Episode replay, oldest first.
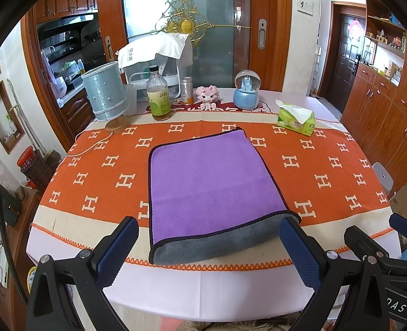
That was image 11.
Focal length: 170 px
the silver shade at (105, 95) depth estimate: 43.7 centimetres
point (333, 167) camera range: 39.9 centimetres
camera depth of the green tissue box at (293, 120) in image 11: 48.5 centimetres
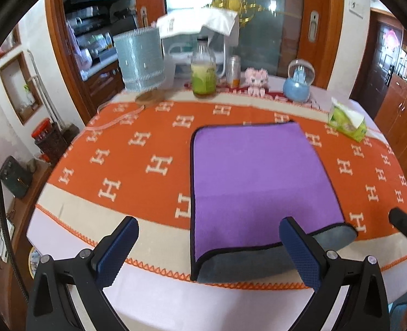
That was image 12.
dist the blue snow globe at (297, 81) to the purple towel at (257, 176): 40.7 centimetres
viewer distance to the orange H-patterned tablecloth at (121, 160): 35.6 centimetres
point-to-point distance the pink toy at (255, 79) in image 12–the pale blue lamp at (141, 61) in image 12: 36.1 centimetres
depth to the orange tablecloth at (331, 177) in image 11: 37.7 centimetres
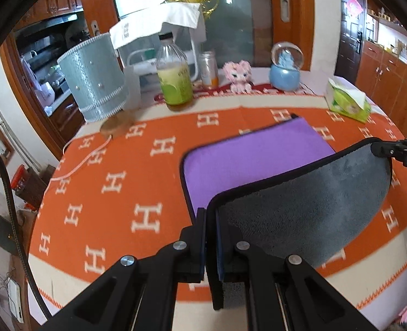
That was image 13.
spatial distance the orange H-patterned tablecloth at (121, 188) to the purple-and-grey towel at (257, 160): 24.3 centimetres
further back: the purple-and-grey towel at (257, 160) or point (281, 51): point (281, 51)
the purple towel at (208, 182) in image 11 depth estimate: 38.4 centimetres
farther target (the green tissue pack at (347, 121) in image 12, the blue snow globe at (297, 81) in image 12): the blue snow globe
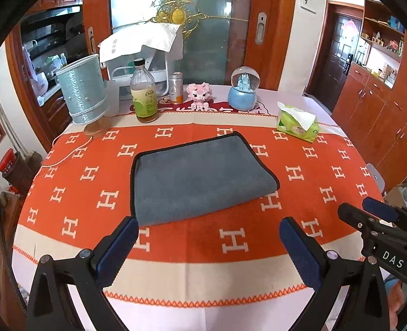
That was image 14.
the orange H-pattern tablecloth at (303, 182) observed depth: 36.3 centimetres
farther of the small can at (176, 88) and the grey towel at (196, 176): the small can
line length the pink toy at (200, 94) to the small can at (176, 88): 8.9 centimetres
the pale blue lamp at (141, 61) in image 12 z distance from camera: 36.6 centimetres
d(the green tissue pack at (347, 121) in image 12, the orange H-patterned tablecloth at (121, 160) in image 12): 63.2 centimetres
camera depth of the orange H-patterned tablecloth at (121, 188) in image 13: 27.6 centimetres
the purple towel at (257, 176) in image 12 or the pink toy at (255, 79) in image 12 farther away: the pink toy
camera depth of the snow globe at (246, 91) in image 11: 57.5 centimetres
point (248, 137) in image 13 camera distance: 30.4 centimetres
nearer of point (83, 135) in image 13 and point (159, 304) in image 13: point (159, 304) in image 13
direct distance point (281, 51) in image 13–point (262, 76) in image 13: 15.6 centimetres
